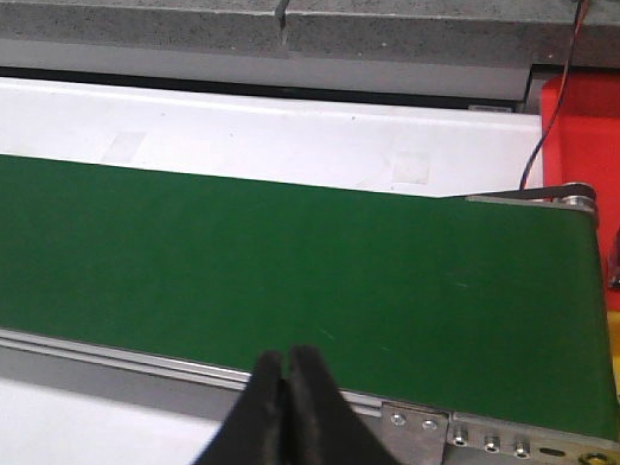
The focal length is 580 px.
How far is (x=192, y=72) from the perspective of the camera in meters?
0.612

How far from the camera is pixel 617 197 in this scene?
0.470m

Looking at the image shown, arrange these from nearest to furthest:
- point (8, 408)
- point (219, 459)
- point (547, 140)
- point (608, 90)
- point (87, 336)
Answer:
point (219, 459), point (87, 336), point (8, 408), point (547, 140), point (608, 90)

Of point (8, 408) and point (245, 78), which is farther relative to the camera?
point (245, 78)

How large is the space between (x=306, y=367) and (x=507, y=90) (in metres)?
0.508

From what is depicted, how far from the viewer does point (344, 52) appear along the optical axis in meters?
0.538

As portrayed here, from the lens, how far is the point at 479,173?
50.5cm

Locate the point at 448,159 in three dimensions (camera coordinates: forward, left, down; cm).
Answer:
(51.9, -12.1, -6.4)

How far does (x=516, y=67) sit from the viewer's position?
0.523 metres

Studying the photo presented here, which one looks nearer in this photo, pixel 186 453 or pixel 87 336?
pixel 87 336

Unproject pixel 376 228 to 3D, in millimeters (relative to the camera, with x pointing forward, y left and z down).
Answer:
(376, -42, -3)

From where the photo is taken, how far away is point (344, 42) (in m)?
0.528

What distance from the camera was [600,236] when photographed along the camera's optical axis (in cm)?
44.7

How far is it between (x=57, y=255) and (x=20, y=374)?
0.308ft

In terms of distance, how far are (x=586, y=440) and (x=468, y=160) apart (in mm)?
287

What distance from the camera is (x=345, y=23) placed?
1.689ft

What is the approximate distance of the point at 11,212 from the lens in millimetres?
413

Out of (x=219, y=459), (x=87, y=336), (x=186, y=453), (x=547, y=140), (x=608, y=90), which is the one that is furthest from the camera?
(x=608, y=90)

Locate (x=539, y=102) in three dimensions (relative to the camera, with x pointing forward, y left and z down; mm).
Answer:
(545, -208, -118)

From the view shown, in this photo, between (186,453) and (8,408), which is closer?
(186,453)

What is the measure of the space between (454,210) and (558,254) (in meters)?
0.066

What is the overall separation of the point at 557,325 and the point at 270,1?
0.378 meters

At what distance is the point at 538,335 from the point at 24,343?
0.968 ft
